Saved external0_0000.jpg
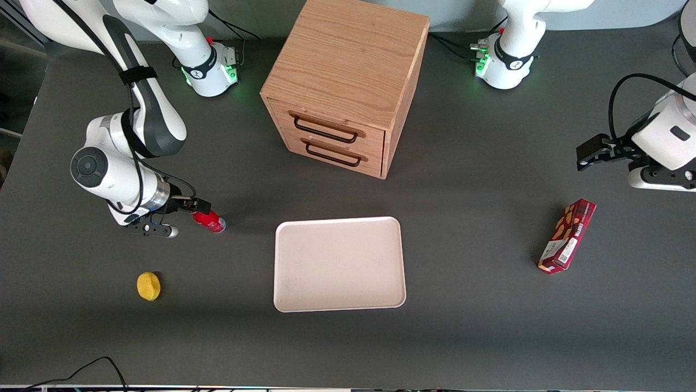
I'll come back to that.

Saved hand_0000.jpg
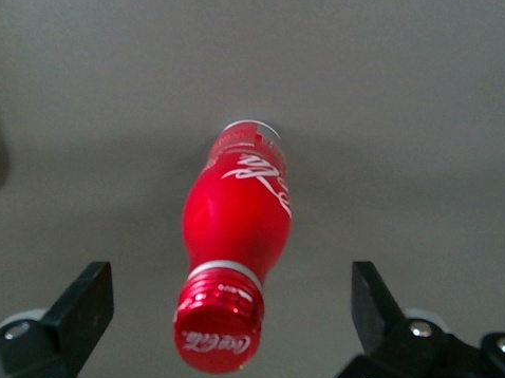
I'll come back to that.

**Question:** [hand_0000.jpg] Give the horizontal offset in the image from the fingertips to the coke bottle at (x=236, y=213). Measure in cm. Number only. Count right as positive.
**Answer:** 0.4

